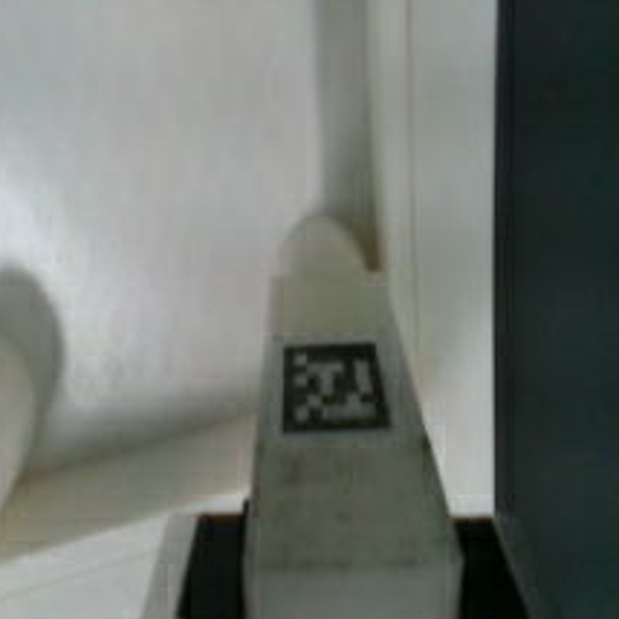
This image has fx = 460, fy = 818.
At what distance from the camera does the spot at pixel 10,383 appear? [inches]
5.7 inches.
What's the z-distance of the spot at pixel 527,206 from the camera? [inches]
5.9 inches.
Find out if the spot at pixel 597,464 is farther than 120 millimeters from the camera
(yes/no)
Yes.
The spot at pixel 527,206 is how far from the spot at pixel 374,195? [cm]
5.2 centimeters.
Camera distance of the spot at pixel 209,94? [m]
0.134 meters.
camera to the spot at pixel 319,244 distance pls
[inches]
5.4 inches.
